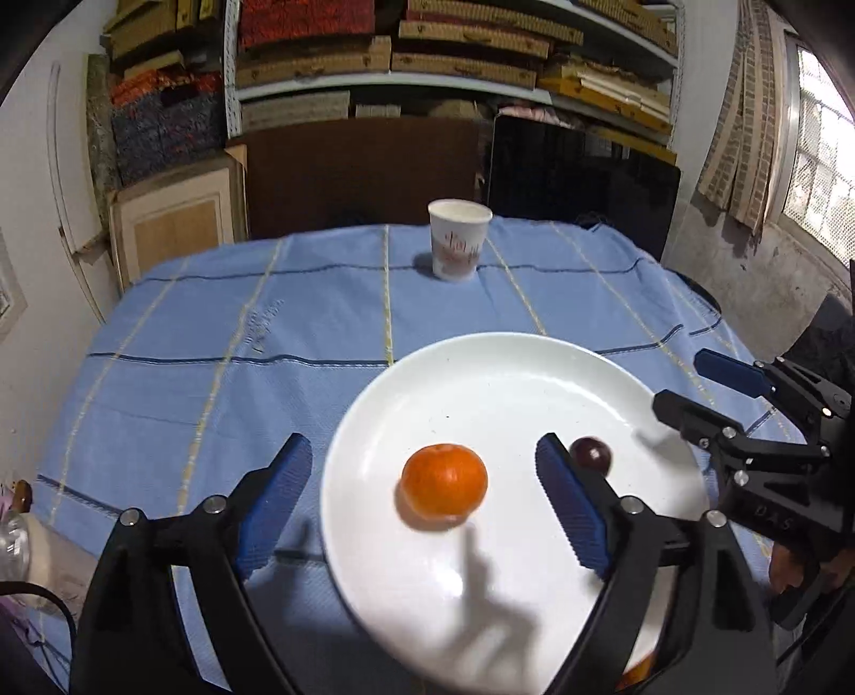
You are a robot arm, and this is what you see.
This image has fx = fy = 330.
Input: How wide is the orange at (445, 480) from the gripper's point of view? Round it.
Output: 2 inches
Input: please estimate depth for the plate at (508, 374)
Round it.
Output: 10 inches
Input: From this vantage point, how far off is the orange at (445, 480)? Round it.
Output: 6 inches
